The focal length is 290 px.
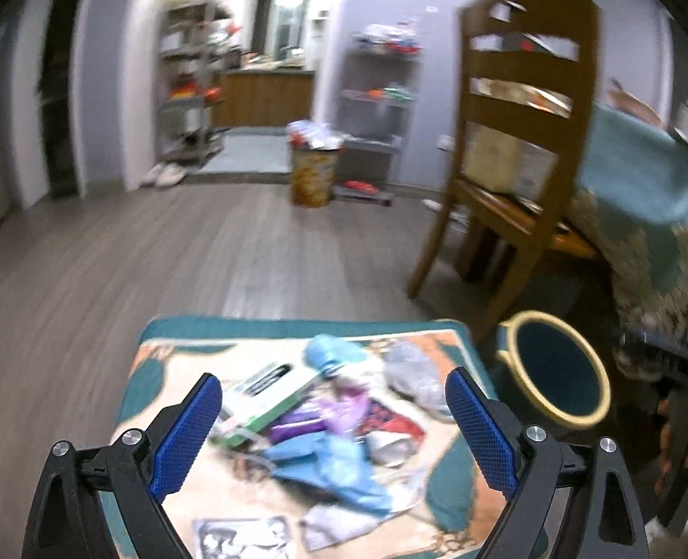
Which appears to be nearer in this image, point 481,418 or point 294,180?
point 481,418

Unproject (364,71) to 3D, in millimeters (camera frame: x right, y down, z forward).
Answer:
(108, -1034, 1183)

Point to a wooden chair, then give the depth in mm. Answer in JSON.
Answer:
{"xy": [525, 136], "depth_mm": 417}

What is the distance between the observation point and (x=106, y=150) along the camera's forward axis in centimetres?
120.1

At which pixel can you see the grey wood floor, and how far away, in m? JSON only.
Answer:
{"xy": [192, 246], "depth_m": 0.973}

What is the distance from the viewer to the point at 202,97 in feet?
4.927

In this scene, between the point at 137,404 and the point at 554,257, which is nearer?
the point at 137,404

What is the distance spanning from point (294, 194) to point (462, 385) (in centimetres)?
135.6

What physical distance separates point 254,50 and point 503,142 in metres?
3.747

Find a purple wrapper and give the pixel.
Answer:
[316, 419]

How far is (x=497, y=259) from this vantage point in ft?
3.477

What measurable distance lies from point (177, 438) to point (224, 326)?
354 mm

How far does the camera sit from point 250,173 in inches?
67.49

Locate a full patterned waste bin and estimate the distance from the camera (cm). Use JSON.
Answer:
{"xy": [311, 170], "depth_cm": 124.0}

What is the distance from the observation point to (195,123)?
2.248 metres

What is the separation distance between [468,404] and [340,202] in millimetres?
1453

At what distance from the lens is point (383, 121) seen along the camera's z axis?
54.28 inches

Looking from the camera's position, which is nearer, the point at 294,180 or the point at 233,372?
the point at 233,372

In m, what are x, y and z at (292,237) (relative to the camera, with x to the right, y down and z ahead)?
(-0.199, -0.161, 1.108)

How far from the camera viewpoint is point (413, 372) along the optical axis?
1.130 feet

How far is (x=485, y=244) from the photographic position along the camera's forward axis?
3.118 ft
